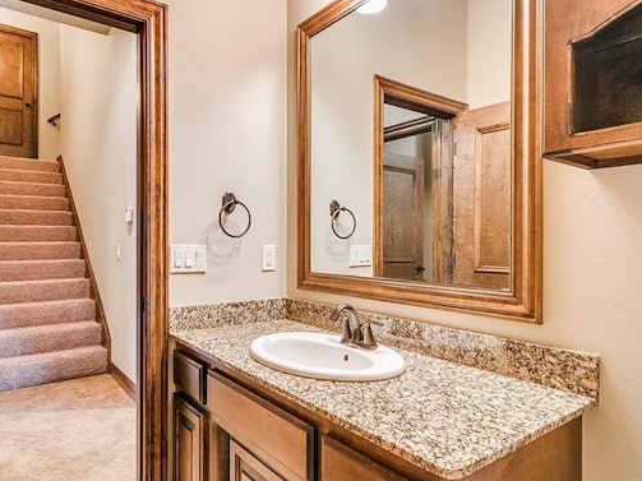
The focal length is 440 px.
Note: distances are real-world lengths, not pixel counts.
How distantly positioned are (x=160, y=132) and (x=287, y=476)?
1.32 meters

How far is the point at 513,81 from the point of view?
1284mm

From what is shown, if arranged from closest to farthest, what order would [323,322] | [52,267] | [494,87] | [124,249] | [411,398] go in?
1. [411,398]
2. [494,87]
3. [323,322]
4. [124,249]
5. [52,267]

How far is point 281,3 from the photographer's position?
2106 millimetres

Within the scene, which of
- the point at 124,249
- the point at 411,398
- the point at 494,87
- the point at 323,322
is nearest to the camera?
the point at 411,398

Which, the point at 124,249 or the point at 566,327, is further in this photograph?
the point at 124,249

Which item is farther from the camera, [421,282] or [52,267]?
[52,267]

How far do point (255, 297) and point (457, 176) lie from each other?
3.41 ft

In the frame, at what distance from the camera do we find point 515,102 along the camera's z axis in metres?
1.28

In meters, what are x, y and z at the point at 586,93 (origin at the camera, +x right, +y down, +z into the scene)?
(0.56, -0.31, 0.99)

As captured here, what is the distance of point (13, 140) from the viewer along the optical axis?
5814 mm

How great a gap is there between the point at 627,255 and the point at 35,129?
7046 mm

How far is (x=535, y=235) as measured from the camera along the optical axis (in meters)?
1.22

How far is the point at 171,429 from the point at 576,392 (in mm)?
1434

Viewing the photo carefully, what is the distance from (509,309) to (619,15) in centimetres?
72

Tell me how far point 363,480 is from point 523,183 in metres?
0.87

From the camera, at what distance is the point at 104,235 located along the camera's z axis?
3849mm

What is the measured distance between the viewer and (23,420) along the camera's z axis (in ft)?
8.92

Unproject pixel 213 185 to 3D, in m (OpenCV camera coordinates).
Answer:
(-0.47, -0.24, 1.88)

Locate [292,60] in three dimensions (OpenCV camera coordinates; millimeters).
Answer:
(-137, -852, 2091)

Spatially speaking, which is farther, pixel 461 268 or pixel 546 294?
pixel 461 268

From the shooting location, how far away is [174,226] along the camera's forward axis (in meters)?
1.76

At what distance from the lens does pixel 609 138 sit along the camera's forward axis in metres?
0.90
